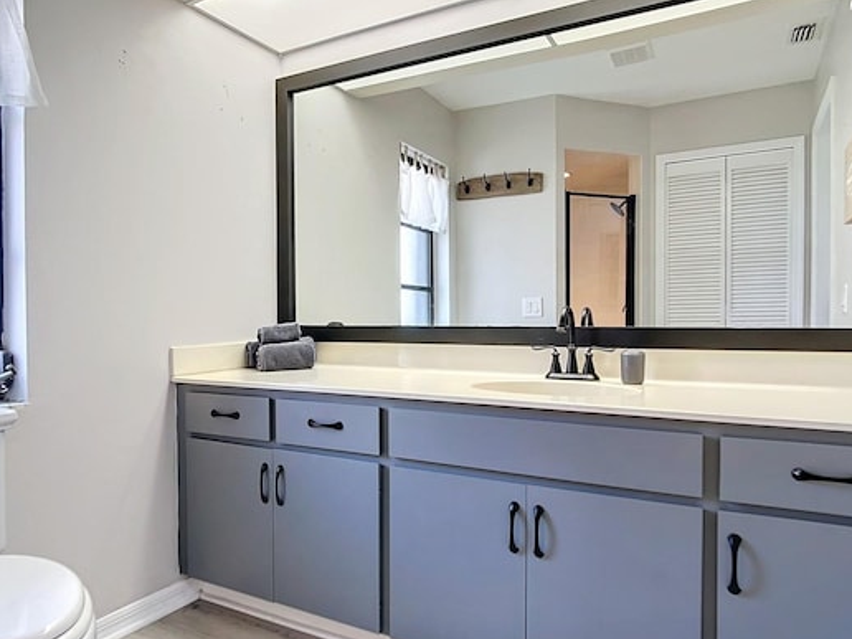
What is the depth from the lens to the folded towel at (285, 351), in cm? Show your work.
Edges: (255, 355), (316, 352)
Physical size across the view ≈ 24.1 cm
Size in the image = √((316 - 255)² + (355 - 352)²) = 61 px
Focal length ≈ 560 px
Distance = focal length × physical size / size in the image = 560 × 24.1 / 61 = 221.2 cm
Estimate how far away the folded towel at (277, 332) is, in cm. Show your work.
Edges: (256, 335), (302, 331)
Physical size across the view ≈ 18.8 cm
Size in the image = √((302 - 256)² + (335 - 331)²) = 46 px
Distance = focal length × physical size / size in the image = 560 × 18.8 / 46 = 228.9 cm
